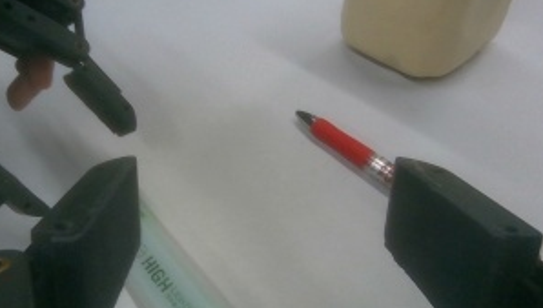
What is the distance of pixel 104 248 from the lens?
0.072 metres

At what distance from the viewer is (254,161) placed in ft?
0.753

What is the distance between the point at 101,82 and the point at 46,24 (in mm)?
35

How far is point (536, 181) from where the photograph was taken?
0.703 feet

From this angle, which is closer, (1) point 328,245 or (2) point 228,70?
(1) point 328,245

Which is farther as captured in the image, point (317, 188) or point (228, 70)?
point (228, 70)

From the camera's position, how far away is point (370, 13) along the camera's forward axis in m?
0.255

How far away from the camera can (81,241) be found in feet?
0.206

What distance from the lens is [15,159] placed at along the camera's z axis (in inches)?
9.33

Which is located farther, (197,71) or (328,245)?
(197,71)

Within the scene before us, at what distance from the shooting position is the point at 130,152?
237mm

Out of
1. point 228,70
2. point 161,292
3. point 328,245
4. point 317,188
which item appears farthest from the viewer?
point 228,70

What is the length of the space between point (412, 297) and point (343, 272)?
0.098ft

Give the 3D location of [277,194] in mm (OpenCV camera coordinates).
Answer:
(3, 21, 214)

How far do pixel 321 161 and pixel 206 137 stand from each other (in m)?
0.071

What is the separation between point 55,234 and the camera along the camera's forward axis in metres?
0.063

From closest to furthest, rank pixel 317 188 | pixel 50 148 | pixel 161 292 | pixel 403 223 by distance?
pixel 403 223 → pixel 161 292 → pixel 317 188 → pixel 50 148

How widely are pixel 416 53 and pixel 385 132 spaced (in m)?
0.053

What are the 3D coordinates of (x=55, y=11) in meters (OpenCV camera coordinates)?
(-0.102, -0.067, 0.177)

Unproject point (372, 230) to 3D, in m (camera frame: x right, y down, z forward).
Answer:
(0.048, 0.037, 0.198)

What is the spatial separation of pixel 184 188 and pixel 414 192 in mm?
149

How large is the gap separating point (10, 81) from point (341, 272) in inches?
11.16

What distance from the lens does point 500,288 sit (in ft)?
0.239
